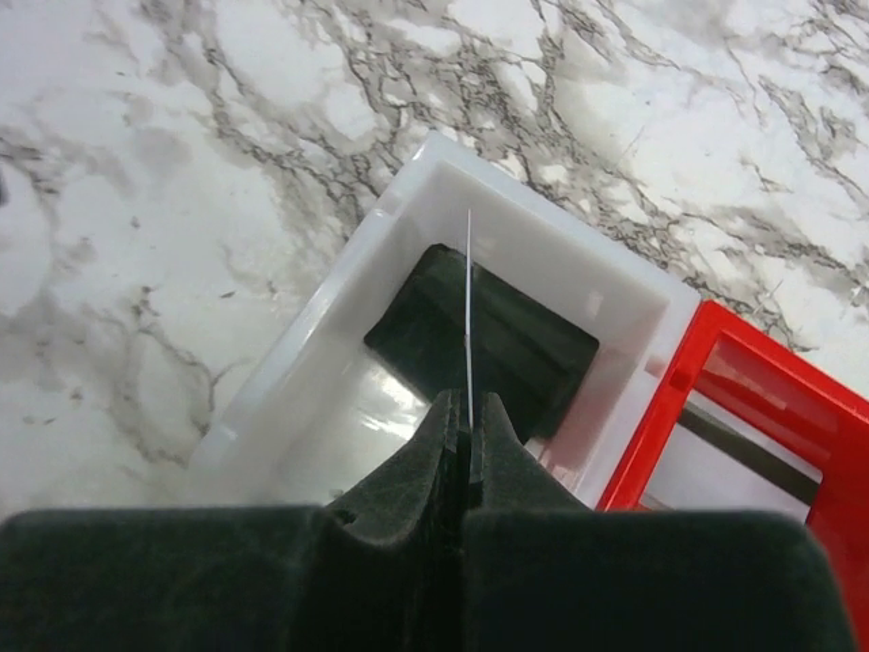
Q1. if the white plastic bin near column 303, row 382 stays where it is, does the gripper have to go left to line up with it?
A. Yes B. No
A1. A. Yes

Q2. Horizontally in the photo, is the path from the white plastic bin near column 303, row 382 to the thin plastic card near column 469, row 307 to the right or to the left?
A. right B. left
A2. A. right

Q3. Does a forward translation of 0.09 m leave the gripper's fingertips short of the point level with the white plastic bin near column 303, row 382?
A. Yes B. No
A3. B. No

